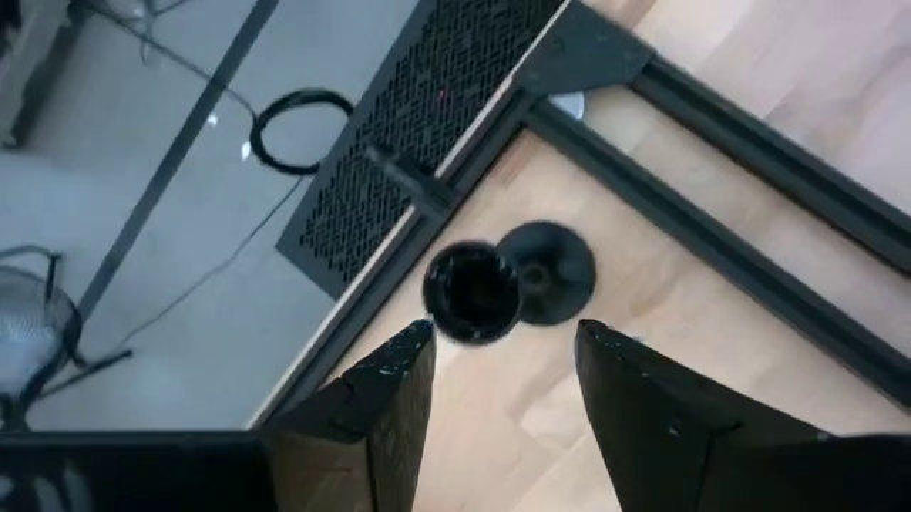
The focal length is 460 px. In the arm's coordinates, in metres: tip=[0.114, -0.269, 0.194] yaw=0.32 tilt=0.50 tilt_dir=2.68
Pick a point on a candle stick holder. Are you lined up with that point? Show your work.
Candle stick holder: pixel (507, 285)
Where the gripper would land: (588, 285)
Error right in the picture ≈ -0.009 m
Error up in the picture ≈ 0.009 m
Picture right, in the arm's axes = (cos(yaw), sin(yaw)) = (cos(0.32), sin(0.32)) = (0.949, 0.315)
Picture up, in the arm's axes = (-sin(yaw), cos(yaw)) = (-0.315, 0.949)
Move = error right × picture right + error up × picture up = -0.009 × (0.949, 0.315) + 0.009 × (-0.315, 0.949) = (-0.011, 0.006) m
New position = tip + move = (0.114, -0.269) + (-0.011, 0.006) = (0.103, -0.263) m
Length of the move = √((-0.011)² + 0.006²) = 0.013 m
Lined up (within 0.02 m)? 0.013 < 0.02, so yes
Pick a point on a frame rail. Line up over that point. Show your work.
Frame rail: pixel (743, 142)
Where the gripper would land: (588, 285)
Error right in the picture ≈ 0.085 m
Error up in the picture ≈ 0.082 m
Picture right, in the arm's axes = (cos(yaw), sin(yaw)) = (cos(0.32), sin(0.32)) = (0.949, 0.315)
Picture up, in the arm's axes = (-sin(yaw), cos(yaw)) = (-0.315, 0.949)
Move = error right × picture right + error up × picture up = 0.085 × (0.949, 0.315) + 0.082 × (-0.315, 0.949) = (0.055, 0.105) m
New position = tip + move = (0.114, -0.269) + (0.055, 0.105) = (0.169, -0.164) m
Length of the move = √(0.055² + 0.105²) = 0.119 m
Lined up to begin with (within 0.02 m)? 0.119 ≥ 0.02, so no
